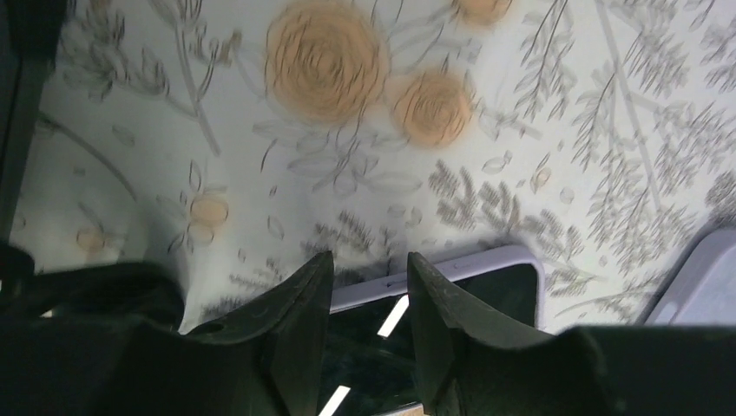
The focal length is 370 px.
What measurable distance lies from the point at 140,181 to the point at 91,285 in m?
0.037

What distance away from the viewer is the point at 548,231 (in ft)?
0.542

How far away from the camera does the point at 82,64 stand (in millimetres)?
108

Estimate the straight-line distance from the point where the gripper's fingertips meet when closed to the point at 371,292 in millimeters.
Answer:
17

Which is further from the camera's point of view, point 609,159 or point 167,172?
point 609,159

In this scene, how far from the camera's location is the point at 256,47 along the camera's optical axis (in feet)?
0.373

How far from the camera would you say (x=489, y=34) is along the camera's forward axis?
124 millimetres

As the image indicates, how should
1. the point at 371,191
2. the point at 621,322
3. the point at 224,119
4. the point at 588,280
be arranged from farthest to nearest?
the point at 621,322 > the point at 588,280 > the point at 371,191 > the point at 224,119

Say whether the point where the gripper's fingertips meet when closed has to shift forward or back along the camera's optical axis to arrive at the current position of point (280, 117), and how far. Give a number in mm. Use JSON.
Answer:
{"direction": "back", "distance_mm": 25}

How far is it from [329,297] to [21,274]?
9.2 cm

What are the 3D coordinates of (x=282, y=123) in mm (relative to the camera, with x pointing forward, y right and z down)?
(125, -29, -30)

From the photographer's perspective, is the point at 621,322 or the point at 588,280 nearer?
the point at 588,280

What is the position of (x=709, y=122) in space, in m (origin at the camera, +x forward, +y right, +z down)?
(0.155, 0.143, -0.038)

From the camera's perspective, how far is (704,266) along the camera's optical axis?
18.7 cm

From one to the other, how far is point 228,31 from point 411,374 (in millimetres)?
159

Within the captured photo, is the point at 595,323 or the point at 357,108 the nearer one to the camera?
the point at 357,108

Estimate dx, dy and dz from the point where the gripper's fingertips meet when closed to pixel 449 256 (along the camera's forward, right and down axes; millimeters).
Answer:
(12, 36, 0)

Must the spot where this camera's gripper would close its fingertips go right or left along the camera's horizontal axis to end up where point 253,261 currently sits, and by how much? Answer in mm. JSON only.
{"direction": "left", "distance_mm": 44}

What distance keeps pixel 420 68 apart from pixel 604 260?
0.132 m

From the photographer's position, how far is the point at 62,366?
0.105 feet

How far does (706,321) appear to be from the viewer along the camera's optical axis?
207 mm

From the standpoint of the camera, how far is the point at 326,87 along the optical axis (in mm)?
122

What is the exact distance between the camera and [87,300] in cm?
10.8

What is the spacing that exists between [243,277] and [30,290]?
0.065 meters

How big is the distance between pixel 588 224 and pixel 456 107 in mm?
88

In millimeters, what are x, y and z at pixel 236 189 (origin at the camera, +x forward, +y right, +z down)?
(132, -47, -8)

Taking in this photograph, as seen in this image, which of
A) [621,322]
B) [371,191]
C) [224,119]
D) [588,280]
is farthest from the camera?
[621,322]
